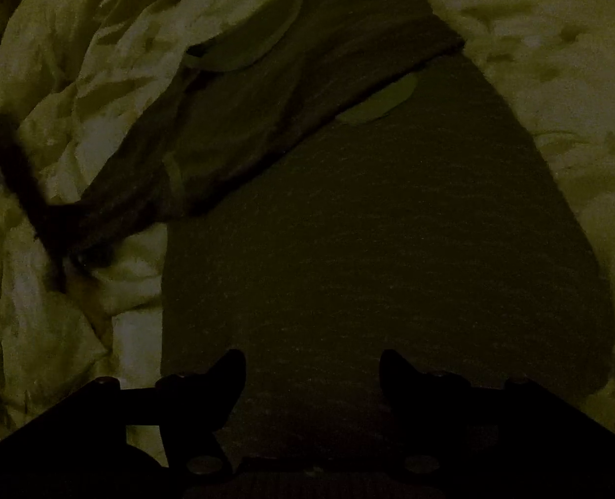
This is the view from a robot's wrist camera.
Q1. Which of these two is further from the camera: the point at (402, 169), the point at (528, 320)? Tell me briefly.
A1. Probably the point at (402, 169).

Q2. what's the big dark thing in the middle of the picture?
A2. a dark garment, partly folded

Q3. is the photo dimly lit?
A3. yes, it's very dark

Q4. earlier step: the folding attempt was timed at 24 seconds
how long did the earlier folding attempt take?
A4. 24 seconds

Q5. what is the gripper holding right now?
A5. nothing that i can see

